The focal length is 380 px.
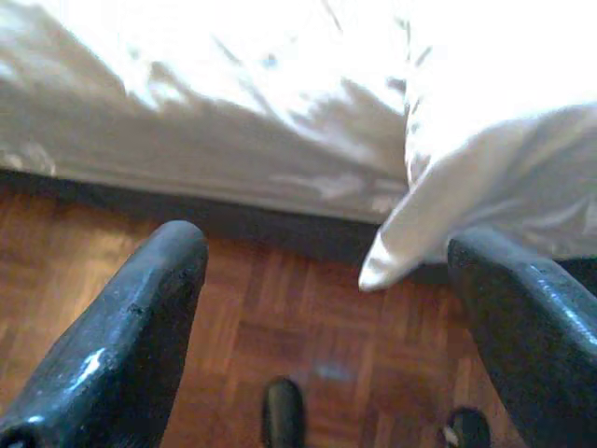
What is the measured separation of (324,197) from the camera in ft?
1.334

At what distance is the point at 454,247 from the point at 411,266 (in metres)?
0.169

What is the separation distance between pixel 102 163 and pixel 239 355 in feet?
1.348

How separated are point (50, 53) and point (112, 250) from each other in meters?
0.487

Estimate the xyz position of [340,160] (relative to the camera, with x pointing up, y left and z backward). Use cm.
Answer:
(5.8, -3.5, -35.1)

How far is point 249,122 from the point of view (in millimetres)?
340

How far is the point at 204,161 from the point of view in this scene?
0.403 metres

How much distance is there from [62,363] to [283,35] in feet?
1.090

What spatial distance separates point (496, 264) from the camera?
8.0 centimetres

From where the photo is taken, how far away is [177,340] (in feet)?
0.256

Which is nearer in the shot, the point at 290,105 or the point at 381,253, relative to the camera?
the point at 381,253

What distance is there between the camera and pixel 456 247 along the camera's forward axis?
9.9 centimetres

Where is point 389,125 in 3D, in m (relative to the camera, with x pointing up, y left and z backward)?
(0.081, -0.072, -0.318)

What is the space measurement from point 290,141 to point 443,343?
542mm

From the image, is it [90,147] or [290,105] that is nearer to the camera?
[290,105]

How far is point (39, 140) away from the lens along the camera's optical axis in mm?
447

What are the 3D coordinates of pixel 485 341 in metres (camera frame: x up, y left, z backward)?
(-0.027, -0.042, -0.087)

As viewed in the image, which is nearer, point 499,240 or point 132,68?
point 499,240

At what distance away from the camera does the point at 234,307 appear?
2.355 feet

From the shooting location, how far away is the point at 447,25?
23.9 centimetres

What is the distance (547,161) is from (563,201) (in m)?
0.046

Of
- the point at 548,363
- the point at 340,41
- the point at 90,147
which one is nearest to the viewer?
the point at 548,363

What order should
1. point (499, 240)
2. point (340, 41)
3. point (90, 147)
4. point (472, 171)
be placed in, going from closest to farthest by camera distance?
1. point (499, 240)
2. point (472, 171)
3. point (340, 41)
4. point (90, 147)
